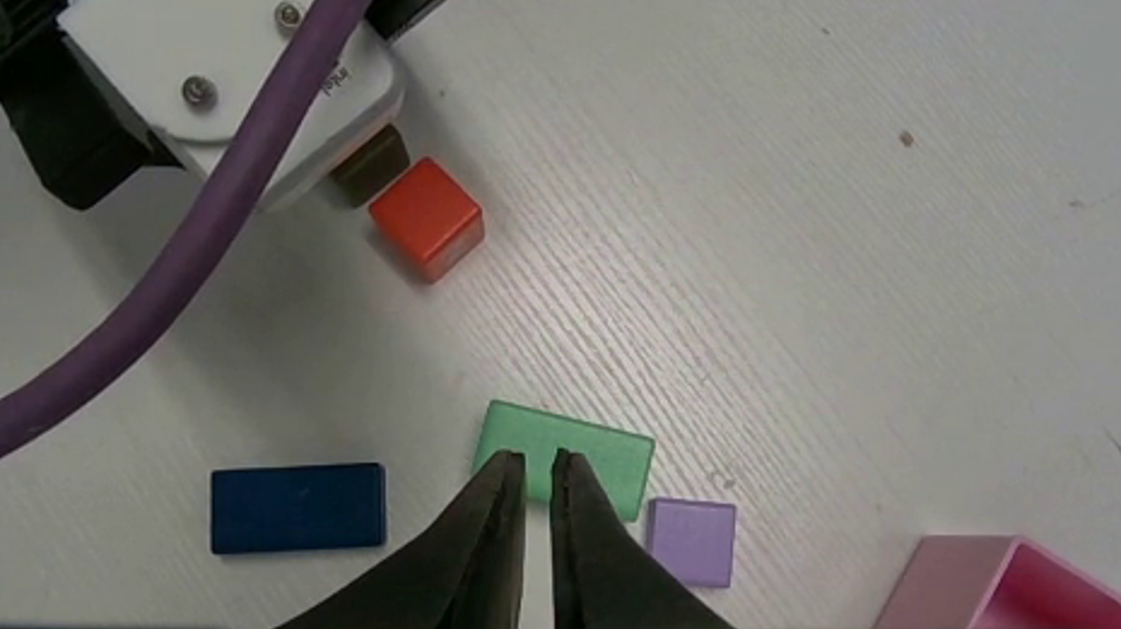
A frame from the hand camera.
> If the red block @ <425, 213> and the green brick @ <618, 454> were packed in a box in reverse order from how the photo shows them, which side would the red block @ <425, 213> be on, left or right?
right
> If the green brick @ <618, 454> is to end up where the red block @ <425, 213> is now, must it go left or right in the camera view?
left
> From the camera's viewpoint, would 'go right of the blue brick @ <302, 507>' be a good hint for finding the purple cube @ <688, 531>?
yes
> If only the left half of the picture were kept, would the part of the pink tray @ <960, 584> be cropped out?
yes
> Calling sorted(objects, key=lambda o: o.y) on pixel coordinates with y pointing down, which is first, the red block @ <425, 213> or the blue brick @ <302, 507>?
the red block
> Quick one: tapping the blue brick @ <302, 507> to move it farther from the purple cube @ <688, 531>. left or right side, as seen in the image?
right
